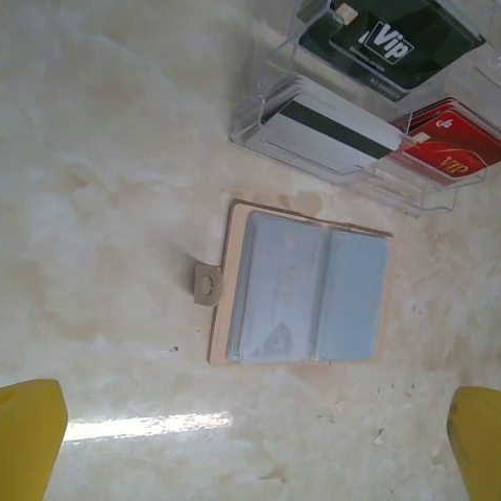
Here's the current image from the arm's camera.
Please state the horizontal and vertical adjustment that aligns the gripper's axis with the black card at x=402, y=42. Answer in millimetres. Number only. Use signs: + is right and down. (+79, -78)
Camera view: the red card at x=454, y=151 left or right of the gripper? right
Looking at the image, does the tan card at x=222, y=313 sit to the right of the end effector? No.
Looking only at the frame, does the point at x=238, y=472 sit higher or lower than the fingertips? Lower.
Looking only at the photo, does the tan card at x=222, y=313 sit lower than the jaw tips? No.
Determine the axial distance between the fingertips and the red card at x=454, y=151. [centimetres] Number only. 22.9
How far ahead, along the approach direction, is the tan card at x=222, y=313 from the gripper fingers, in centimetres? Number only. 14.7
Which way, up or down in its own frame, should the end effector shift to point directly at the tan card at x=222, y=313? down
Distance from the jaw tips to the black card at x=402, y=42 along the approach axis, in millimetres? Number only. 182
